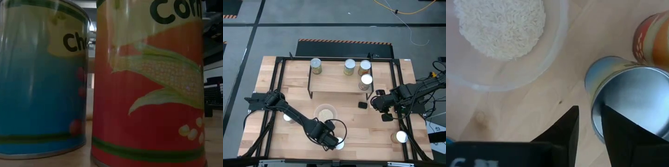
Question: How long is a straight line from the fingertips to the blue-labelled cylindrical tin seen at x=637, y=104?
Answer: About 36 millimetres.

